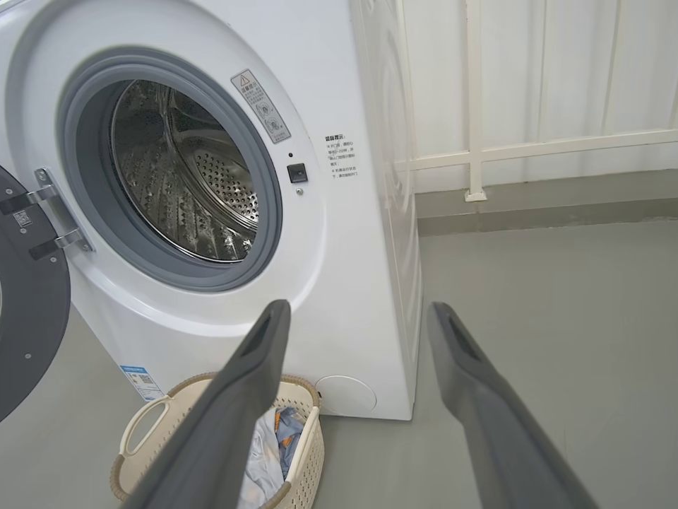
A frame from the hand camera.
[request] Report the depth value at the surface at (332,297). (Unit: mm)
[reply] 468 mm
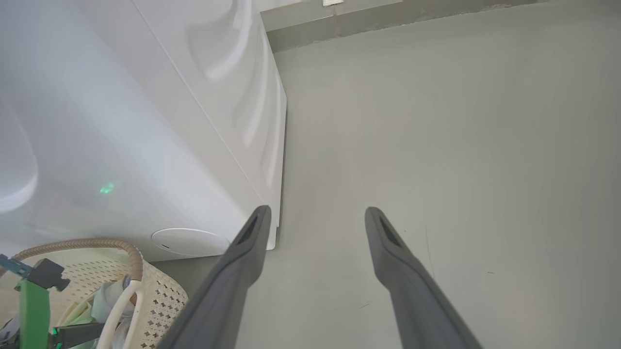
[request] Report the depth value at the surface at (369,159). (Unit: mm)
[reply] 458 mm
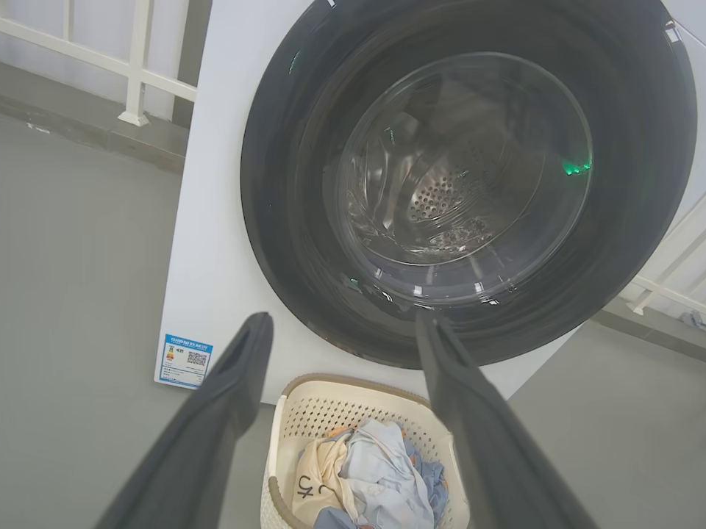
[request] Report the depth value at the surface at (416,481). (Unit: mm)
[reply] 512 mm
